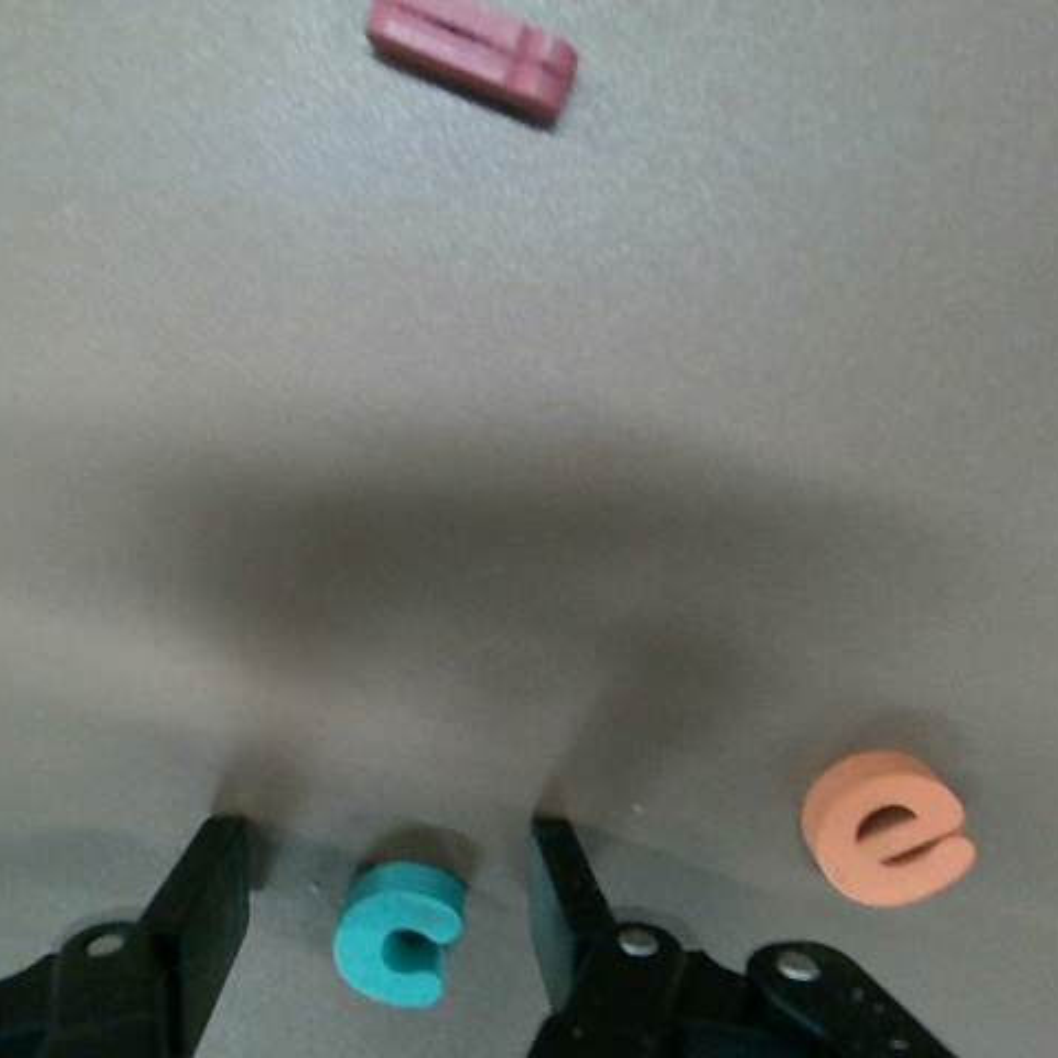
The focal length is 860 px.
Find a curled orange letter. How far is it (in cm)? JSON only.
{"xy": [884, 821], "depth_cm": 14.3}
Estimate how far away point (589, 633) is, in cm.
14.0
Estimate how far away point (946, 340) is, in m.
0.13
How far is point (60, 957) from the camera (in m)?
0.11
